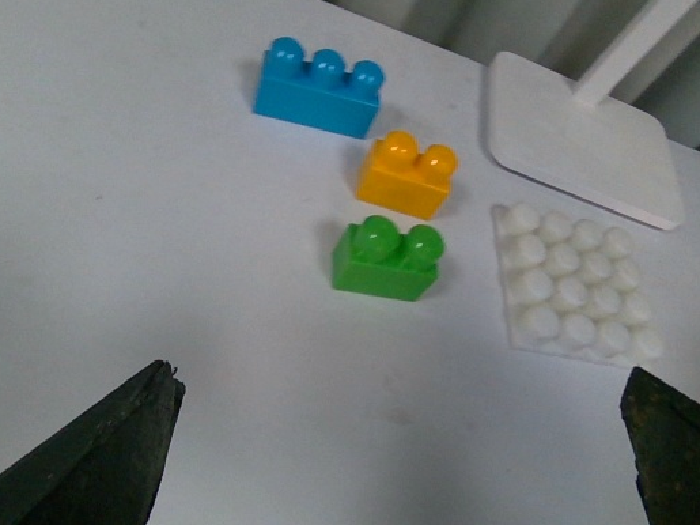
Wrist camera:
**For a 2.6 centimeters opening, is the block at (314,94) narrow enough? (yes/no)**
No

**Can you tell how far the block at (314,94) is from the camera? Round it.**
Roughly 0.42 meters

